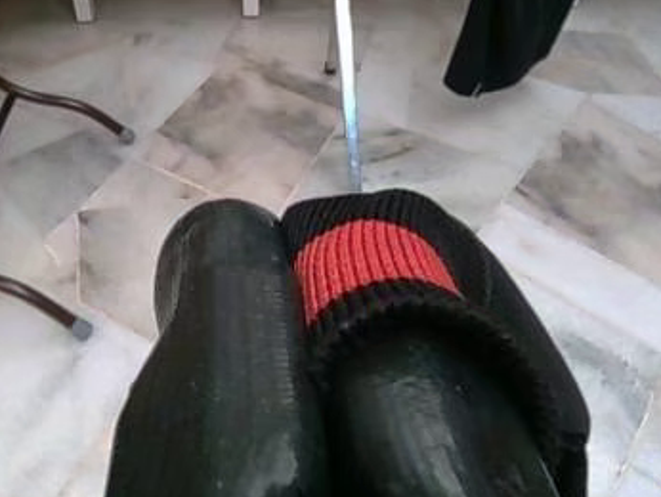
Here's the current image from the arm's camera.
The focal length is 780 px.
Who's closer to the camera, the spot at pixel (174, 129) or the spot at pixel (18, 308)? Answer in a sentence.
Looking at the spot at pixel (174, 129) and the spot at pixel (18, 308), what sits nearer the lens is the spot at pixel (18, 308).
What distance separates the spot at pixel (660, 293) from the camera? (Unit: centimeters) Answer in a sentence.
By my estimate, the spot at pixel (660, 293) is 114 cm from the camera.
What distance is the spot at pixel (10, 320) from the camera at? (Unit: centimeters) Answer in a sentence.
The spot at pixel (10, 320) lies at roughly 105 cm from the camera.
